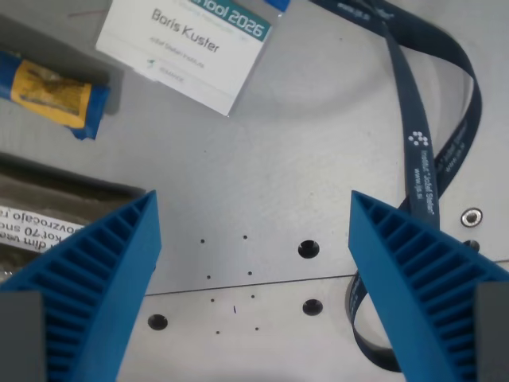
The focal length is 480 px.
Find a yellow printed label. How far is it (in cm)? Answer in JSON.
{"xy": [59, 99], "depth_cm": 32.0}
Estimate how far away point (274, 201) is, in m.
0.387
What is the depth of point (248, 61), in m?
0.341
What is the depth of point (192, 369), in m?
0.461
